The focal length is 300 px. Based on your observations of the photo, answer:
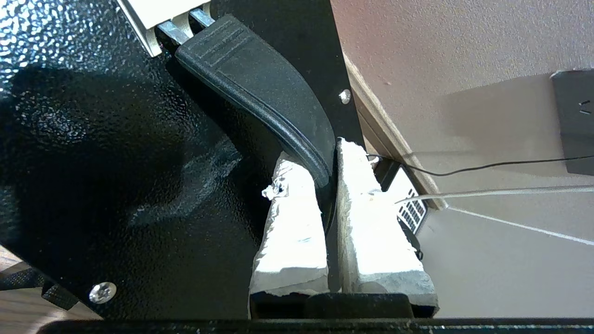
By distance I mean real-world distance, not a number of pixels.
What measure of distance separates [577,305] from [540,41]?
49.7cm

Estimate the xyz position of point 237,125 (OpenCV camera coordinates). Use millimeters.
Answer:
(-29, -21, 145)

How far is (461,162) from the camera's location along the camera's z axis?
51.8cm

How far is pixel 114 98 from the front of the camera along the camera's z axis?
0.109 metres

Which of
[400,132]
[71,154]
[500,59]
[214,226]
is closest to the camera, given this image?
[71,154]

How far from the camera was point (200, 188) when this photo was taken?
14.0cm

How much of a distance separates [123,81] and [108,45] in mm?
13

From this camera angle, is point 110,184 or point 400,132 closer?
point 110,184

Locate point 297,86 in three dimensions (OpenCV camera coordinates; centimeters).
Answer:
(0.0, -3.2, 11.8)

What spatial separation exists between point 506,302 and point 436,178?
0.915 feet

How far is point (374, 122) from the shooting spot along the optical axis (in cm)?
55.2

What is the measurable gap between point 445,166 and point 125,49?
558mm

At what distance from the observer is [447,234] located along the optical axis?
0.709 m

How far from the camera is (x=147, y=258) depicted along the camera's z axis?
0.131m

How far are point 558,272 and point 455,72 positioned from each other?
0.465 meters

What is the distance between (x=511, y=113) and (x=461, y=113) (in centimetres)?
6.1

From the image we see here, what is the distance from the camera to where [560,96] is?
333 millimetres

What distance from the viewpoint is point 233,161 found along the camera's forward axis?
0.485ft

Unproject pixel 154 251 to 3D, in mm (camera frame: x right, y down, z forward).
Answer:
(-64, 37, 133)

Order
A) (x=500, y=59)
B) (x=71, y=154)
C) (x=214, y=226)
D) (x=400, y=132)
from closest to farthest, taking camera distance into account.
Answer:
1. (x=71, y=154)
2. (x=214, y=226)
3. (x=500, y=59)
4. (x=400, y=132)

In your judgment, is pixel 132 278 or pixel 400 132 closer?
pixel 132 278

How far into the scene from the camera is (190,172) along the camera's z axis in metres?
0.136
